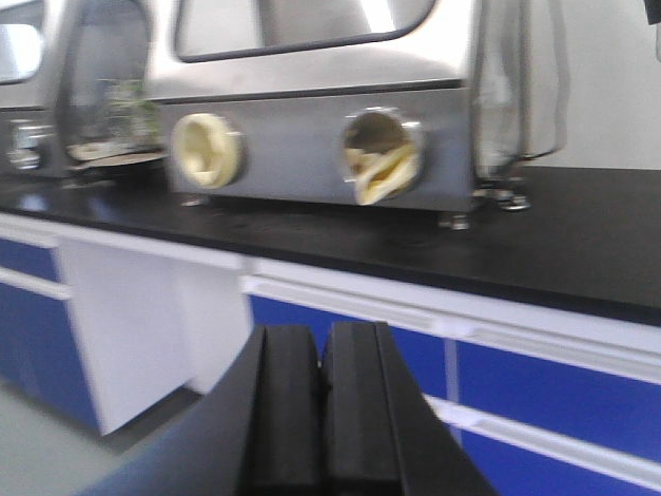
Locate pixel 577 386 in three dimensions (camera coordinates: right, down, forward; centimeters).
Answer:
(30.2, 17.0, 65.7)

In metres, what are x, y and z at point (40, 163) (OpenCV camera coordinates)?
(-0.853, -0.250, 1.516)

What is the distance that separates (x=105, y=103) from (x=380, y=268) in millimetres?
1217

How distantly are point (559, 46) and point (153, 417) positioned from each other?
5.149 feet

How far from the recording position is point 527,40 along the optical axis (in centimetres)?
109.9

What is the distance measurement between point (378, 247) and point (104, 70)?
3.916 ft

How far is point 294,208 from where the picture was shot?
104.3cm

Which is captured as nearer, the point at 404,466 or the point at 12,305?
the point at 404,466

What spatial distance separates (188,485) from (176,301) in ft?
5.361

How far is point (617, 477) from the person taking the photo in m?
0.671

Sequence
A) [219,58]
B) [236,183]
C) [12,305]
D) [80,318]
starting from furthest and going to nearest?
[12,305] > [80,318] > [236,183] > [219,58]

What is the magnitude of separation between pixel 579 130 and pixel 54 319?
4.721 feet

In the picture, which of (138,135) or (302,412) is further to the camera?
(138,135)

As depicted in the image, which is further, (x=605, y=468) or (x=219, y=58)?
(x=219, y=58)

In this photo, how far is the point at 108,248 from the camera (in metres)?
1.408

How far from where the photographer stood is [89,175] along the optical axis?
4.783ft

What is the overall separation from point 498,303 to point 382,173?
0.979 ft

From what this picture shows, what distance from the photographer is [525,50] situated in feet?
3.614

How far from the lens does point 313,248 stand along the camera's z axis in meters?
0.827

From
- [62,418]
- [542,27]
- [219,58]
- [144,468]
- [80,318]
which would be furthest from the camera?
[62,418]

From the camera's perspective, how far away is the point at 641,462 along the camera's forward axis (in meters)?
0.648

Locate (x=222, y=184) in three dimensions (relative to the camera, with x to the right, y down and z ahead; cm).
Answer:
(-21.7, -12.9, 104.3)

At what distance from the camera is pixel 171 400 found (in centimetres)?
176.3
